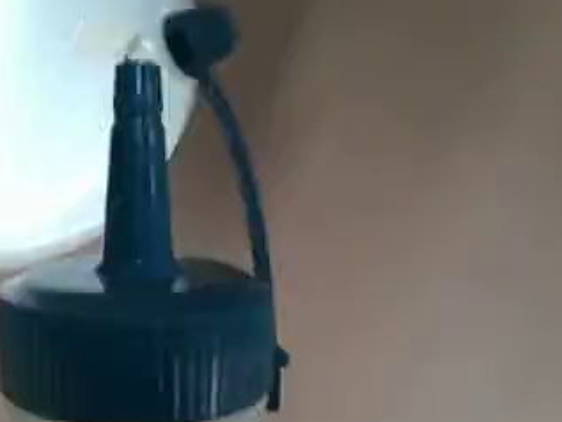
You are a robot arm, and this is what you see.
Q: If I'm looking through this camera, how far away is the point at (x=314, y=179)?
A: Around 36.9 centimetres.
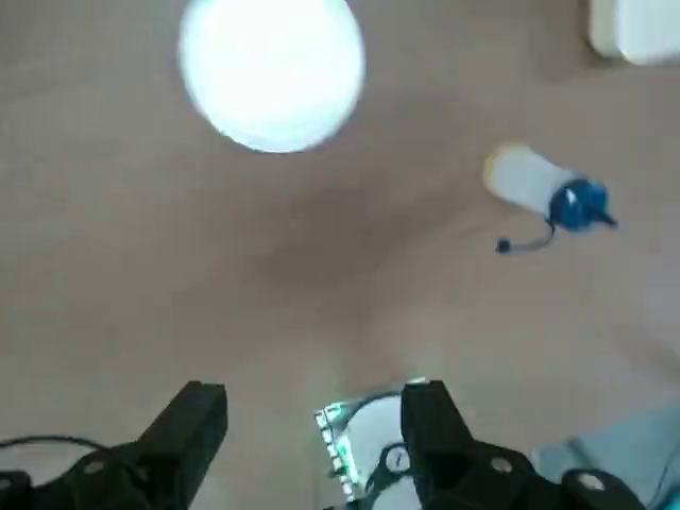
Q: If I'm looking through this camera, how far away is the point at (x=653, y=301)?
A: Around 71.2 centimetres.
